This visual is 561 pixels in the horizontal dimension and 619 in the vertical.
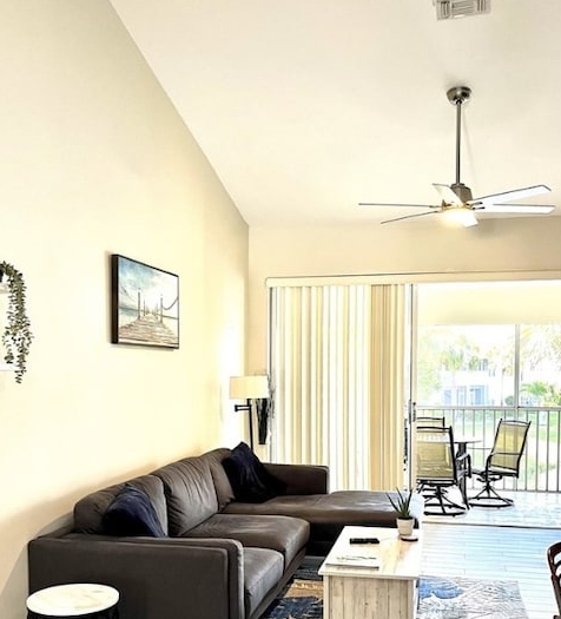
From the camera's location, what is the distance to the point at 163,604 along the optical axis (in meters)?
3.24

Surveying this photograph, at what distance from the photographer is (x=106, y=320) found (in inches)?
166

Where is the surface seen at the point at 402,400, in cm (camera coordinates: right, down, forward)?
(115, 86, 676)

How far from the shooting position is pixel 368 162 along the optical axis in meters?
5.82

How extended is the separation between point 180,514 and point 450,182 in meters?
3.54

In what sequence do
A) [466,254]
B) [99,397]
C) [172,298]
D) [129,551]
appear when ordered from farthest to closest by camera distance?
[466,254], [172,298], [99,397], [129,551]

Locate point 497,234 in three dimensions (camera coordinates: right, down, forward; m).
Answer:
(1.98, -0.69, 6.55)

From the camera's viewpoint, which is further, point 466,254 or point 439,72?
point 466,254

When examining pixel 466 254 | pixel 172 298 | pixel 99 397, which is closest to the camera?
pixel 99 397

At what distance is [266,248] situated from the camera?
23.2ft

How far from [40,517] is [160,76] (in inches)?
119

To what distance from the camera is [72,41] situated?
3914 mm

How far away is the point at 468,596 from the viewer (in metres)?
4.48

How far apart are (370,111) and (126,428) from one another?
2781 mm

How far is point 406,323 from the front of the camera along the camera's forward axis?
267 inches

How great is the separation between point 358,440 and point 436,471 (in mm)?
929

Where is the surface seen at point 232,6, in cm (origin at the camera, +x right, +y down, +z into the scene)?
(-29, -182, 432)

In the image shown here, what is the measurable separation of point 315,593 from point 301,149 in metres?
3.30

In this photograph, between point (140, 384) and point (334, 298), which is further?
point (334, 298)

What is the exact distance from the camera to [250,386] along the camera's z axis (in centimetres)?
627

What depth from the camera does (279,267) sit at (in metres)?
7.04

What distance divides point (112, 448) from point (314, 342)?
312cm
